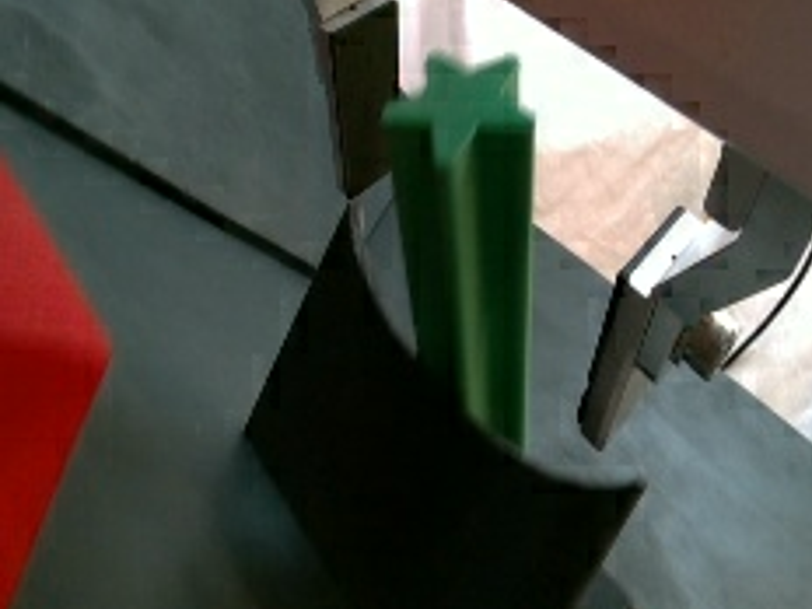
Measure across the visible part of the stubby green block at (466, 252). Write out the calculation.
True size ≈ 3.2 cm
Edges: (404, 252), (530, 252)
Apparent size = 530 - 404 = 126 px
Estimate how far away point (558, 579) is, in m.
0.136
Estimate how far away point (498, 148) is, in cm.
12.0
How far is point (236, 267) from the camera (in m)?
0.348
